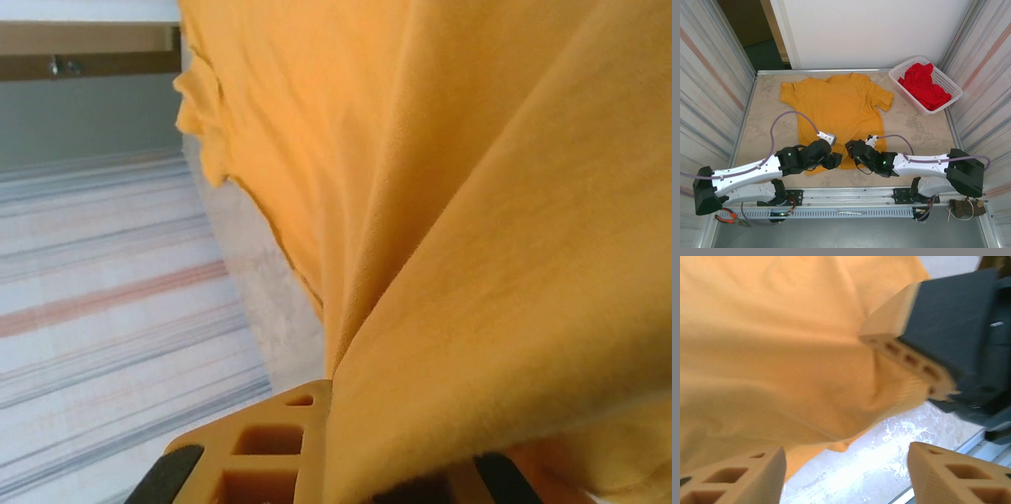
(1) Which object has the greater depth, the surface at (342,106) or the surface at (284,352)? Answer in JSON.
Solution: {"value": "surface at (284,352)"}
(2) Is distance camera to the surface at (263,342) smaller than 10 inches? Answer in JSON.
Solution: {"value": false}
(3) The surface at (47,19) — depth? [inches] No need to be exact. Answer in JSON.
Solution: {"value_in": 23}
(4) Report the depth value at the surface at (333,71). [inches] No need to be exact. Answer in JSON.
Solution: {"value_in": 10}
